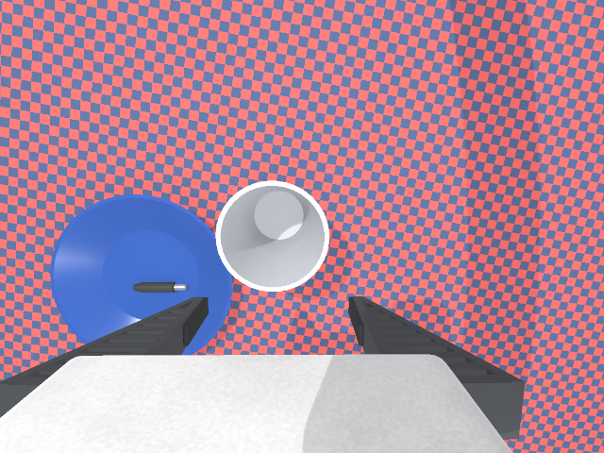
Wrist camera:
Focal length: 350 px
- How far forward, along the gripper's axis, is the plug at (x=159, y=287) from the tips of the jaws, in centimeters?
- approx. 15.2 centimeters
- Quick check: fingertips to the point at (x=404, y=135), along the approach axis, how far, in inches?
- approx. 6.6 inches
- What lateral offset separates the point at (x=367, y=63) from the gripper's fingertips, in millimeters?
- 66 millimeters right
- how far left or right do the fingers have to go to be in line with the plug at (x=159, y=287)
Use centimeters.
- 11.6 centimeters left
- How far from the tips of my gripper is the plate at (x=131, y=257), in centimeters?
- approx. 21.6 centimeters
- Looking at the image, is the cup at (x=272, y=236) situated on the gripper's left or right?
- left
